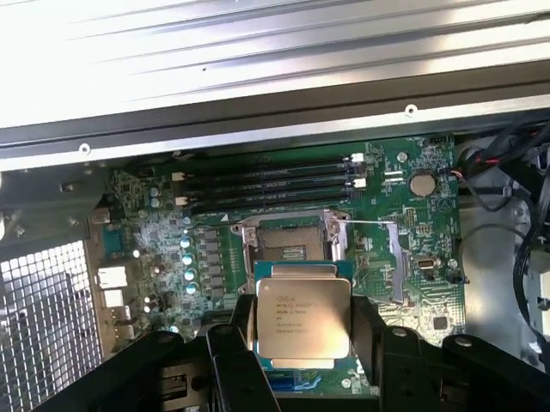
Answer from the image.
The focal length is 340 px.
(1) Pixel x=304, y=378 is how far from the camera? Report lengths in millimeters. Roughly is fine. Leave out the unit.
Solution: 301
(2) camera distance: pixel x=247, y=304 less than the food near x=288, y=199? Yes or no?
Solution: Not in the image.
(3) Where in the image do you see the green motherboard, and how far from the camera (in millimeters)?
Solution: x=154, y=232, 301 mm
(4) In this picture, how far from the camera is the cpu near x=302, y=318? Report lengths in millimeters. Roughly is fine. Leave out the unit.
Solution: 139
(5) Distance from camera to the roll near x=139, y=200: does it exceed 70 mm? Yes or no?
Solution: No roll visible.
